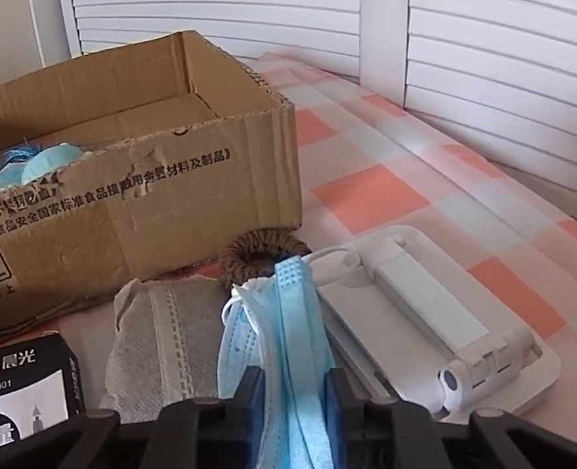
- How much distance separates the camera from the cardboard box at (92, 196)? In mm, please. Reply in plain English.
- 209 mm, roughly.
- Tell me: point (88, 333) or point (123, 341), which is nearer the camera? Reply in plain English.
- It looks like point (123, 341) is nearer.
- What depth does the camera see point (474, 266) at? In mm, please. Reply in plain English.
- Estimated at 245 mm.
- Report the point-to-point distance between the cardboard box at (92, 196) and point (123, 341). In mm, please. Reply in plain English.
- ~66 mm
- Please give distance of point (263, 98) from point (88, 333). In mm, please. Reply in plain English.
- Around 156 mm.
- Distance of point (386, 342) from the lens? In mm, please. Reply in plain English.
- Looks like 191 mm.
